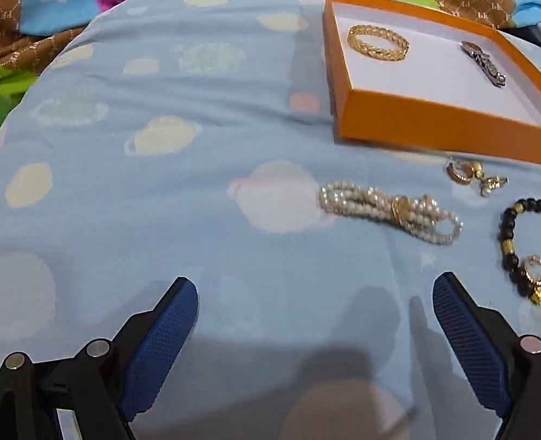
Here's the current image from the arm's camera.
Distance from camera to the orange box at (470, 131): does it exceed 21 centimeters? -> No
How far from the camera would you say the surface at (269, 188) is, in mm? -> Approximately 161 millimeters.
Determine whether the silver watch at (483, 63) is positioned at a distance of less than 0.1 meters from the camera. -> No
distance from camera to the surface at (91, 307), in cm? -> Its depth is about 12.4 centimeters.
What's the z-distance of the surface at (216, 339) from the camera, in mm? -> It's roughly 120 millimeters from the lens.
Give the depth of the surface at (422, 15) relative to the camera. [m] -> I'd estimate 0.277 meters.
